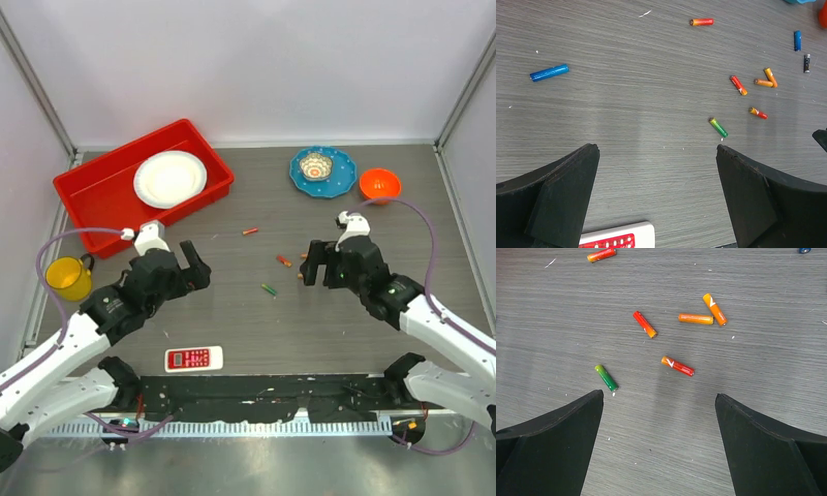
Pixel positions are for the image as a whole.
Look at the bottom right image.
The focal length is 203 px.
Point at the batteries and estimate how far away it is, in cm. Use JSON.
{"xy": [677, 366], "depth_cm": 24.8}
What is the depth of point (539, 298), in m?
0.325
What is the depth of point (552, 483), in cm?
8.3
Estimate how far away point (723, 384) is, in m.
0.241
